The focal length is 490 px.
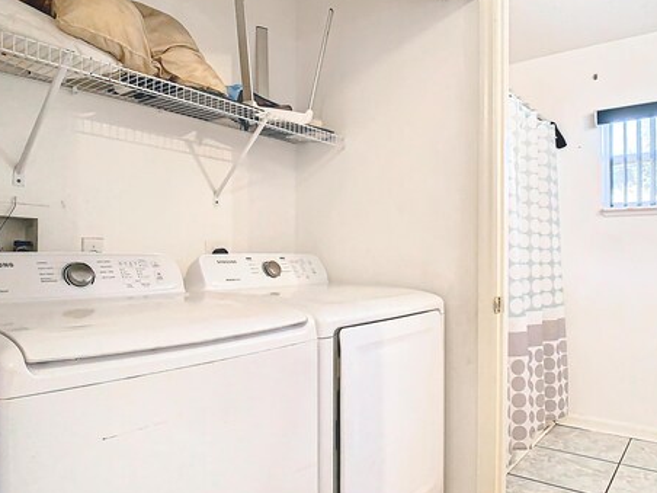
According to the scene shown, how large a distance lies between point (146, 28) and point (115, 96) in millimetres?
237

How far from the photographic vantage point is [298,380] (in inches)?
46.0

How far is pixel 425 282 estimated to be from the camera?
6.15 ft

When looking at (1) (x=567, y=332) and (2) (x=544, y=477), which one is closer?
(2) (x=544, y=477)

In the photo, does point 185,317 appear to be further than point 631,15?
No

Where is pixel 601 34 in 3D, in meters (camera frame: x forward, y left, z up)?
(2.89, -1.62, 1.26)

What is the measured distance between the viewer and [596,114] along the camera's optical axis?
3037 millimetres

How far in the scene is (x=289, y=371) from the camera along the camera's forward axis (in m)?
1.15

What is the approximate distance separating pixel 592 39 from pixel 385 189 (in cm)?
197

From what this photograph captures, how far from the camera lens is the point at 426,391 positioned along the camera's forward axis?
163 centimetres

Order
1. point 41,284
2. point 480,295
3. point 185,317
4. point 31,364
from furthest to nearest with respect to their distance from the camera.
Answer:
point 480,295 → point 41,284 → point 185,317 → point 31,364

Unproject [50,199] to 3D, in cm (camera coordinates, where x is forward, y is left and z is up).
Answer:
(152, 83, 14)

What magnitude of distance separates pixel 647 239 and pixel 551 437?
130 cm

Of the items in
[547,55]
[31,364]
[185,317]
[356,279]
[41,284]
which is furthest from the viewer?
[547,55]

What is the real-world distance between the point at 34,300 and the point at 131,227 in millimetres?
502

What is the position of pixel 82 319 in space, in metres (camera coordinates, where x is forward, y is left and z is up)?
(0.96, 0.46, -0.14)

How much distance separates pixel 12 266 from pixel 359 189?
1.26 m

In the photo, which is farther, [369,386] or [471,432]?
[471,432]

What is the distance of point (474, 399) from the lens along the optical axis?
173cm

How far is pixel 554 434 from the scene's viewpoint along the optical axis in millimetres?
2881

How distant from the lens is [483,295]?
1.71 meters

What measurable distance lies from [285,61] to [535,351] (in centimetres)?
198

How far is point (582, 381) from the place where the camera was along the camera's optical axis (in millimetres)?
3021
